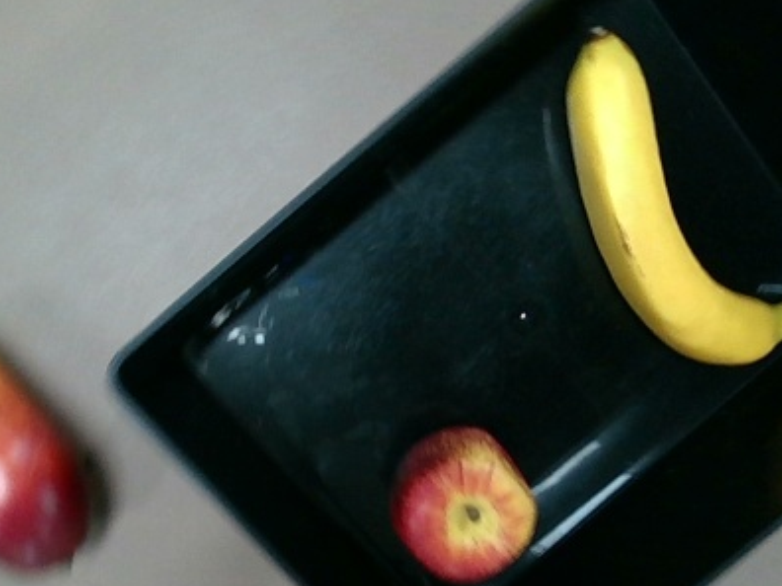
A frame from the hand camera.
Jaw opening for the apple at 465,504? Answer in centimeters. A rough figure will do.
Close to 6cm.

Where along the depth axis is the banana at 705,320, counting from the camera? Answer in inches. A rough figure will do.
Somewhere near 15in.

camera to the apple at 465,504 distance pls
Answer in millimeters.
355mm, roughly.

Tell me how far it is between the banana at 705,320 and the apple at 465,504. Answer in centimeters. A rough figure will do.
~16cm

